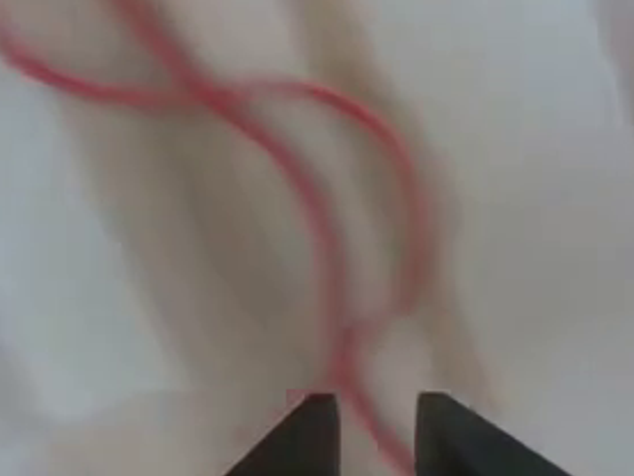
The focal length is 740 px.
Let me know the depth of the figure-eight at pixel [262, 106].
Looks like 0.125 meters.

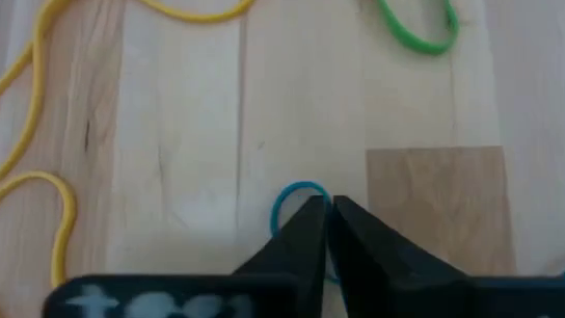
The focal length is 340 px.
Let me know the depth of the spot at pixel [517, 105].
Looks like 0.104 meters.

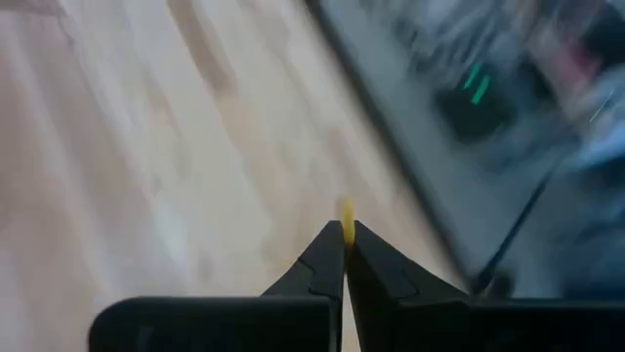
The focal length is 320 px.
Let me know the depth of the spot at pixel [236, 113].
Looks like 0.322 meters.

